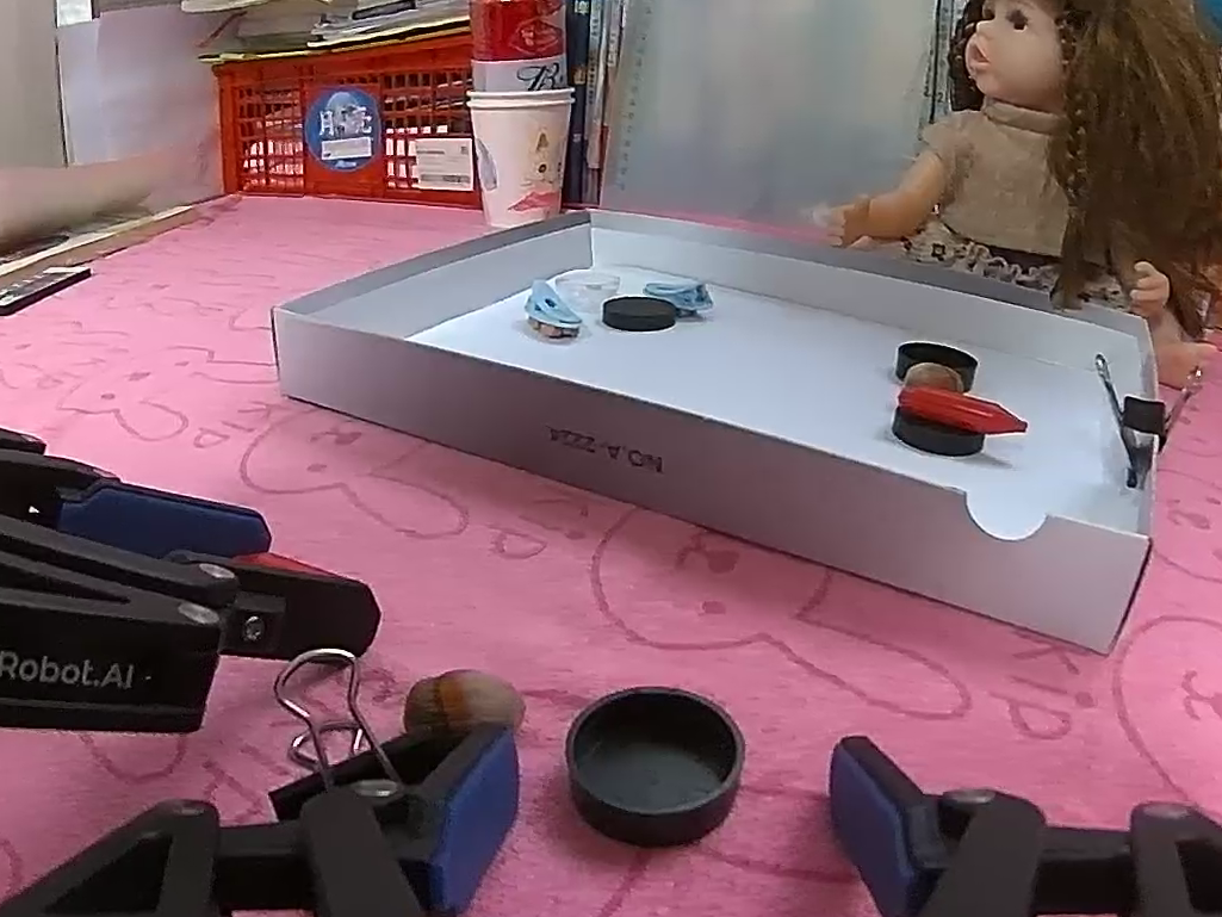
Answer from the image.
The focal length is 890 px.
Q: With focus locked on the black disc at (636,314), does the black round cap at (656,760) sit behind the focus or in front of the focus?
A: in front of the focus
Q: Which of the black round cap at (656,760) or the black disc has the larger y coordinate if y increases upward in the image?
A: the black disc
